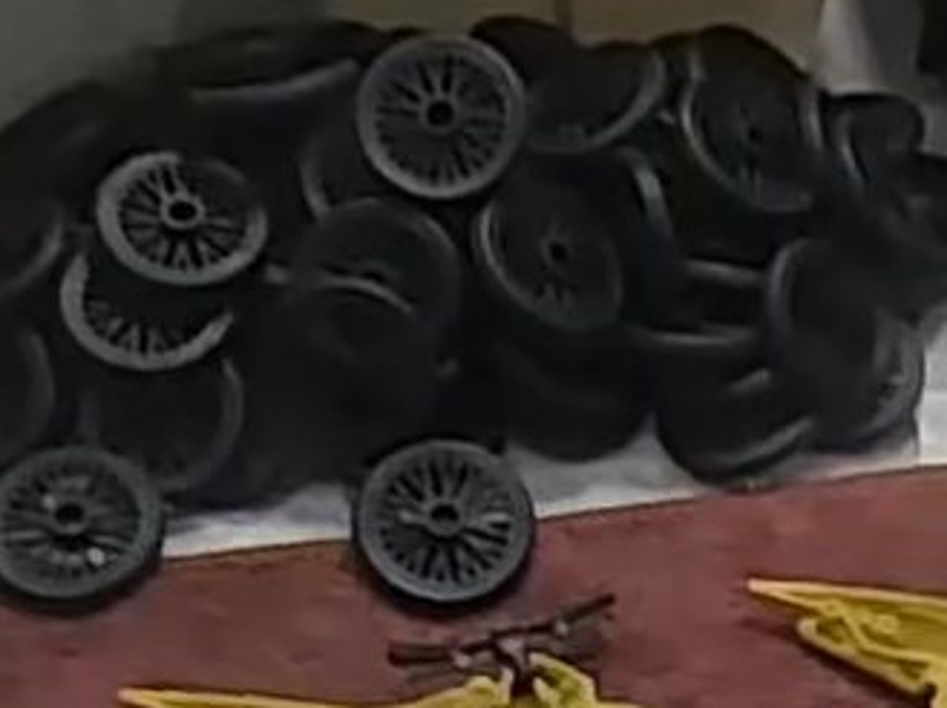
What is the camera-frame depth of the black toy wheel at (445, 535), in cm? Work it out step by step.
Edges: (351, 524), (537, 524)
Real size across the view ≈ 4.0 cm
Size in the image = 537 - 351 = 186 px
Focal length ≈ 2120 px
Depth = focal length × real size / size in the image = 2120 × 4.0 / 186 = 45.6 cm
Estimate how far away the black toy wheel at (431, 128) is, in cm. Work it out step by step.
Edges: (354, 118), (528, 118)
Real size across the view ≈ 3.8 cm
Size in the image = 528 - 354 = 174 px
Depth = focal length × real size / size in the image = 2120 × 3.8 / 174 = 46.3 cm
